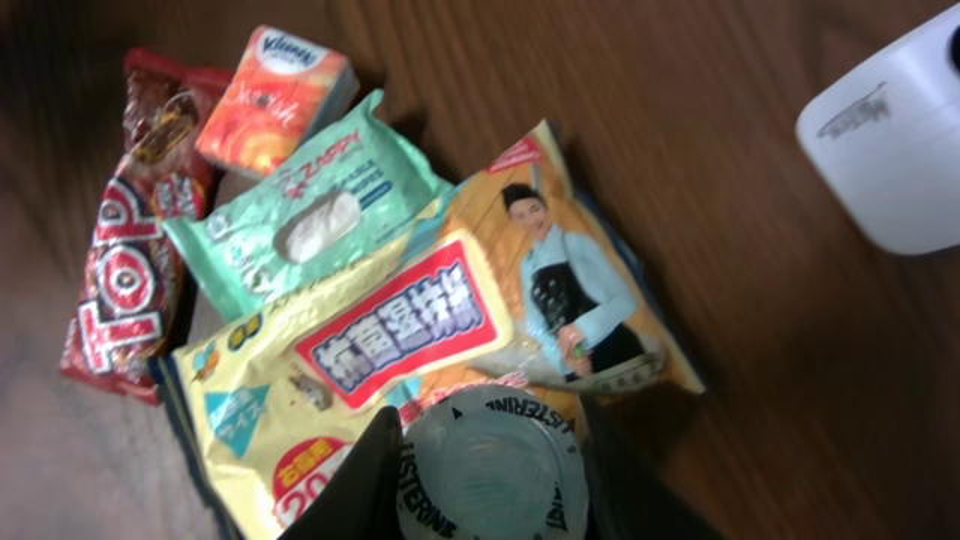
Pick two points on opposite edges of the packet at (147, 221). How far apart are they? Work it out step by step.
Real size ≈ 16.5 cm
Opposite edges: (111, 390), (181, 65)
Size in the image = √((181 - 111)² + (390 - 65)²) = 332 px
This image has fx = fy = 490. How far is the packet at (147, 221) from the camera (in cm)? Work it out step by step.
Depth = focal length × real size / size in the image = 490 × 16.5 / 332 = 24.4 cm
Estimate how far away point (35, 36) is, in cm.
28.3
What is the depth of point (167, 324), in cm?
23.7
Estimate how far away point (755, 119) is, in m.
0.259
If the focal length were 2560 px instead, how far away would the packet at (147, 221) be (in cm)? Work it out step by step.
Depth = focal length × real size / size in the image = 2560 × 16.5 / 332 = 127.2 cm
